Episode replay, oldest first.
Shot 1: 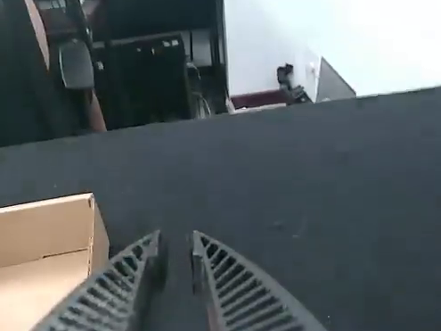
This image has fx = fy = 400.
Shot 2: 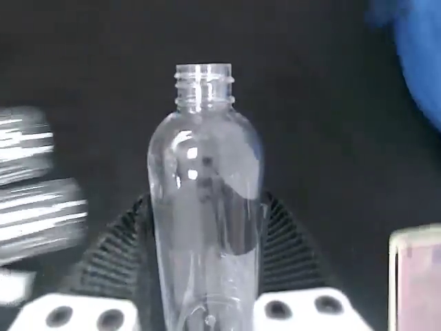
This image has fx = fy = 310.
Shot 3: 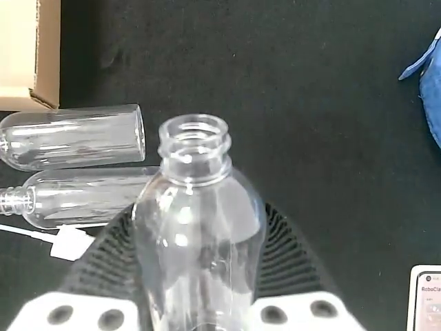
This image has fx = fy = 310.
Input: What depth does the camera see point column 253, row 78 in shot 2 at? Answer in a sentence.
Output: I'd estimate 0.218 meters.
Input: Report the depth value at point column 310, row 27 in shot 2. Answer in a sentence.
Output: That's 0.220 meters.
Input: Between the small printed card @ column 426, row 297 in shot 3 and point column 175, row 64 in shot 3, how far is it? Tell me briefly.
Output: About 0.309 meters apart.
